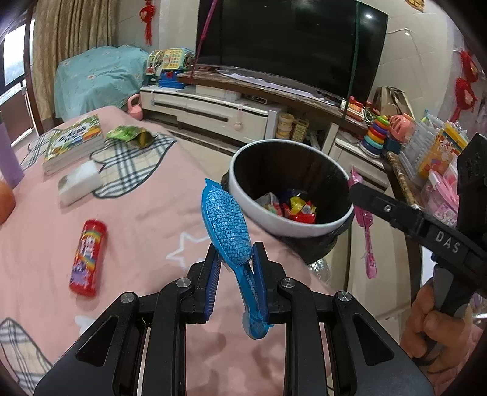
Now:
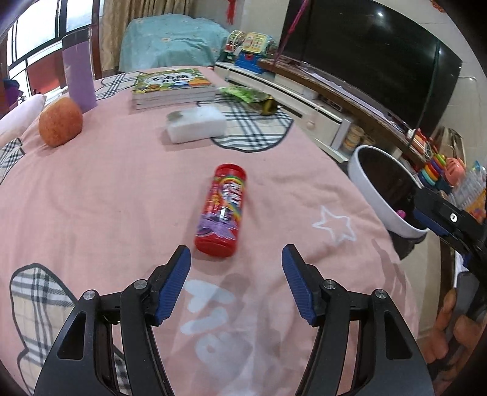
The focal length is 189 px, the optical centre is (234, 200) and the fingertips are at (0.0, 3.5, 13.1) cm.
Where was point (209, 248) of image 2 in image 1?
[80, 292]
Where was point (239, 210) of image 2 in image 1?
[92, 259]
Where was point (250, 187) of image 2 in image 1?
[113, 233]
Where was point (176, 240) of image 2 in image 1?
[68, 287]
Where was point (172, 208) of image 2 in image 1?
[65, 263]
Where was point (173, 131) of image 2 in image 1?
[61, 197]
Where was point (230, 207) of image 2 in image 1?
[84, 259]
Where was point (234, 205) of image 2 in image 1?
[88, 256]
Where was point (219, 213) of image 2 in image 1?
[77, 265]
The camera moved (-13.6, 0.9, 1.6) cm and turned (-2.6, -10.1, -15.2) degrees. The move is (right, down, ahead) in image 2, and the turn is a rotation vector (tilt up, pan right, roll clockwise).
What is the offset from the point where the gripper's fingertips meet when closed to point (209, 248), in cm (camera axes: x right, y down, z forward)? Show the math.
Match in image 1: (80, 292)
Lens distortion: too large to triangulate
Depth ≈ 14.2 cm
Right of the camera ≈ -1.9 cm
Down from the camera ≈ 3.8 cm
From the fingertips = (right, down, depth) - fingertips = (-1.9, 3.8, 14.2) - (0.0, 3.5, 13.1) = (-1.9, 0.3, 1.1) cm
Between the fingers? maybe
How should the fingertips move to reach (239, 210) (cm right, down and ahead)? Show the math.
Match in image 1: (92, 259)
Lens distortion: too large to triangulate
Depth ≈ 15.9 cm
Right of the camera = (x - centre x) · depth / focal length = (239 - 234) · 15.9 / 189 = 0.4 cm
Down from the camera = (y - centre y) · depth / focal length = (210 - 200) · 15.9 / 189 = 0.8 cm
From the fingertips = (right, down, depth) - fingertips = (0.4, 0.8, 15.9) - (0.0, 3.5, 13.1) = (0.4, -2.7, 2.8) cm
Between the fingers? no
